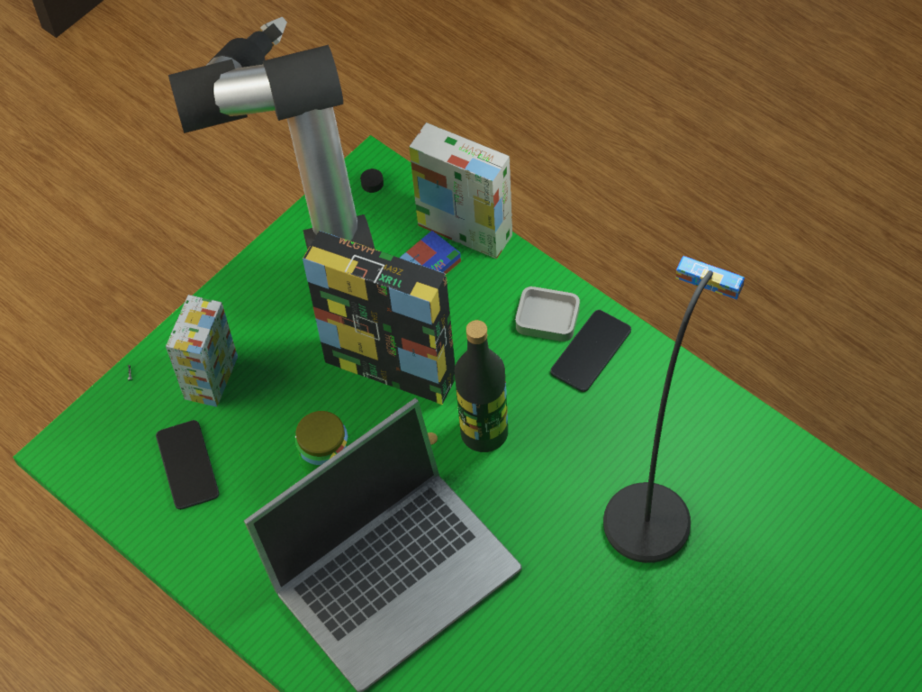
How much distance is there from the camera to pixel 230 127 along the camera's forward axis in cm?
425.5

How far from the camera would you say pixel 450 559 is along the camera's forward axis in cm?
271.1

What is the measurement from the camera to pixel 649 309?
3926 mm

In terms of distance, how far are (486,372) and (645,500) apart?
0.328m

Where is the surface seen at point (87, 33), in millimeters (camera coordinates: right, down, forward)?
(-922, -771, 4434)

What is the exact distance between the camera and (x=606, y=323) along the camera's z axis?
292.5cm

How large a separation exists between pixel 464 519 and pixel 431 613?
0.161 m

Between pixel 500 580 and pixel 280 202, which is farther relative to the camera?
pixel 280 202

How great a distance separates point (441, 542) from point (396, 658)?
196 millimetres

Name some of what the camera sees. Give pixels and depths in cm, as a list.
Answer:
- phone (591, 350): 289.9 cm
- box (382, 316): 271.3 cm

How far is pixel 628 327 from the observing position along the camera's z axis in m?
2.919

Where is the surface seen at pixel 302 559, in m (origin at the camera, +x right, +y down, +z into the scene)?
(-0.238, 0.320, 2.685)

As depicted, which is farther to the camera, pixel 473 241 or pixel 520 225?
pixel 520 225

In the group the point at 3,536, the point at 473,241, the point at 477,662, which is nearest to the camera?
the point at 477,662

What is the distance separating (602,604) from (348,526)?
15.74 inches

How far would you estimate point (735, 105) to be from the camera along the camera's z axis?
421.5cm

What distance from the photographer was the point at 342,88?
430.1 cm

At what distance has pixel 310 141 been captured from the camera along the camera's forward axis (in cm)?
272.8
